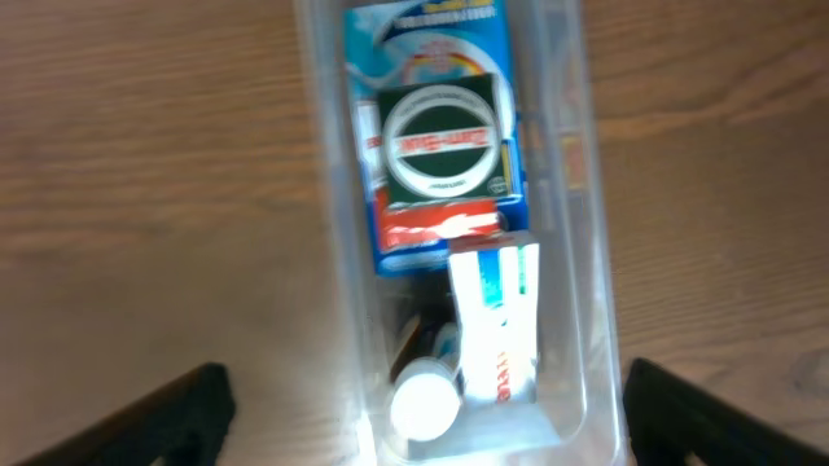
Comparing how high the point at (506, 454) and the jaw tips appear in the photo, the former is lower.
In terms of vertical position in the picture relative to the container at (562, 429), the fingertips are further up.
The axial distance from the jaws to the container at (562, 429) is 11cm.
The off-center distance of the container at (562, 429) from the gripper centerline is 9cm to the right.
